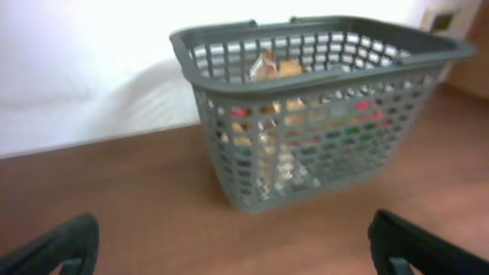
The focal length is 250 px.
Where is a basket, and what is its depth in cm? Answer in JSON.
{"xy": [357, 125], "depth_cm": 38.2}
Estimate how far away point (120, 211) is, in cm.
46.7
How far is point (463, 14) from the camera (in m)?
0.787
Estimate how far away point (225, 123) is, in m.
0.312
